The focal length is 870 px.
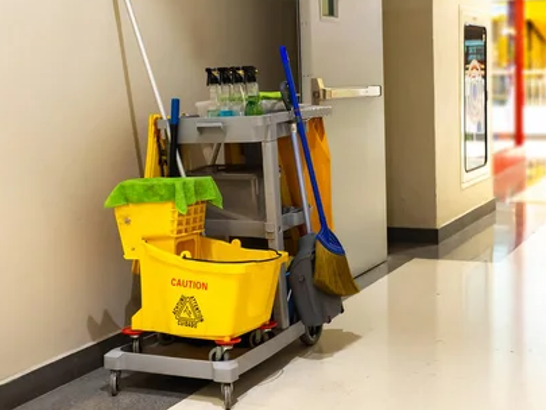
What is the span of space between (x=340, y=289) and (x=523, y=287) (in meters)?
1.42

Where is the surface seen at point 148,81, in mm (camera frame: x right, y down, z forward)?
(-512, -509, 3586)

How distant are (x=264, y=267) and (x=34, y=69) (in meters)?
1.04

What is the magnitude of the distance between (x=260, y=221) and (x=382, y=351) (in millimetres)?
707

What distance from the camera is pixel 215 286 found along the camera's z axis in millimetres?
2845

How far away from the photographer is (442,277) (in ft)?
15.0

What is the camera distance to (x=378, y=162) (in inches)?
190

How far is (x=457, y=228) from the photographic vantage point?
588 centimetres

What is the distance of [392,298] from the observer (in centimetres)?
419

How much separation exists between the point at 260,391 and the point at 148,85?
53.4 inches

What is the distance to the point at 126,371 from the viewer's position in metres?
3.28

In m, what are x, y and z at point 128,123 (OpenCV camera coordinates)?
(-0.57, -0.32, 3.46)

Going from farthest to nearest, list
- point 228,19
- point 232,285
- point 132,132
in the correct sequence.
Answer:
1. point 228,19
2. point 132,132
3. point 232,285

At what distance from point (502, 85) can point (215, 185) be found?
11.1m

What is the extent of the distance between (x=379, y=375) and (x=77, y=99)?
4.86 feet

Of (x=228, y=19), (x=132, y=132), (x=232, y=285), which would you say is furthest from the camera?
(x=228, y=19)

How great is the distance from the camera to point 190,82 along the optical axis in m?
3.86

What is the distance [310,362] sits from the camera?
10.8 feet

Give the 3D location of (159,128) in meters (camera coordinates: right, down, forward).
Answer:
(-0.43, -0.29, 3.29)

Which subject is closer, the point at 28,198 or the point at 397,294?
the point at 28,198

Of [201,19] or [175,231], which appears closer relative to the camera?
[175,231]

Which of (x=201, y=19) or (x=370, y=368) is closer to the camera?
(x=370, y=368)

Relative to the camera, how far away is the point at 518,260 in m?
4.86
